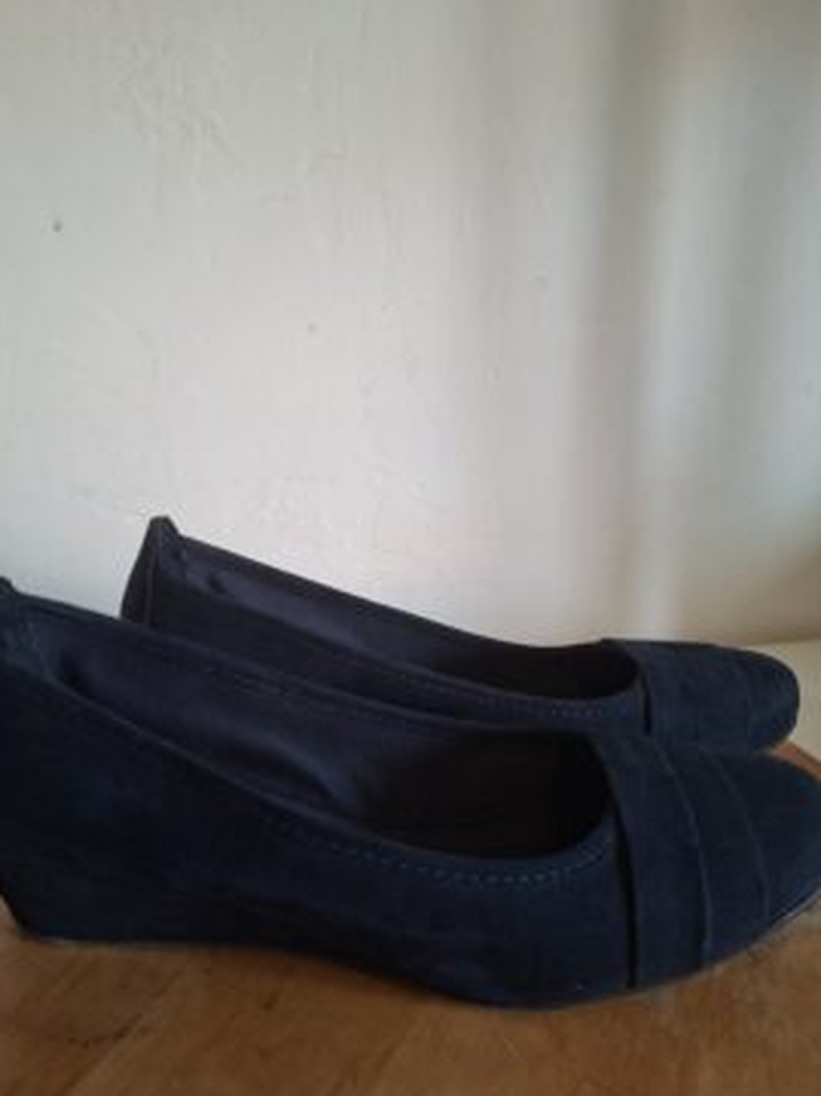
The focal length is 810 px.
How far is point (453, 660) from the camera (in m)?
0.257
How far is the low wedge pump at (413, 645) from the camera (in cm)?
29.7
